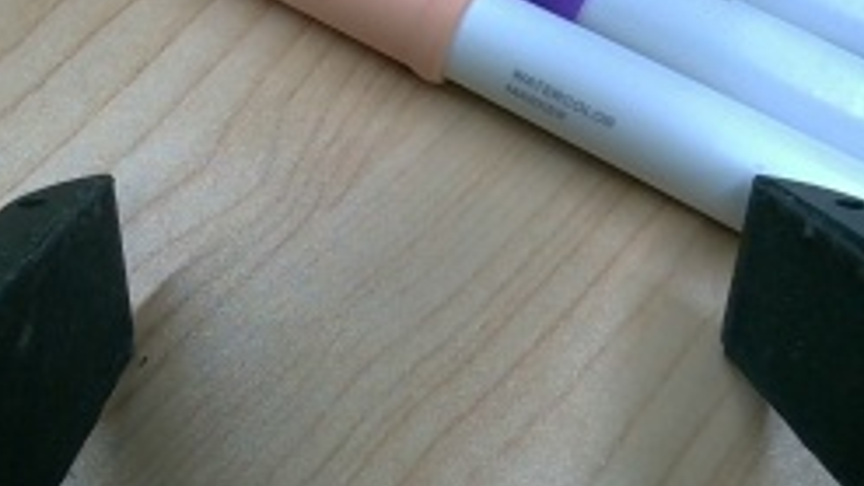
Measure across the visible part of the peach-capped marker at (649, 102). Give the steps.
True size ~ 1.4 cm
Endpoints: (620, 162), (667, 68)
Size in the image = sqrt((667 - 620)**2 + (162 - 68)**2) = 105 px
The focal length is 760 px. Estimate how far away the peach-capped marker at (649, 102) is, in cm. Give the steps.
Depth = focal length * true size / size in the image = 760 * 1.4 / 105 = 10.1 cm
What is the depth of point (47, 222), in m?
0.072
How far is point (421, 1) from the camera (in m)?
0.105
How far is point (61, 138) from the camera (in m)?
0.113
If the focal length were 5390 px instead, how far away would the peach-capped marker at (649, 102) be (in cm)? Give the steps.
Depth = focal length * true size / size in the image = 5390 * 1.4 / 105 = 71.9 cm
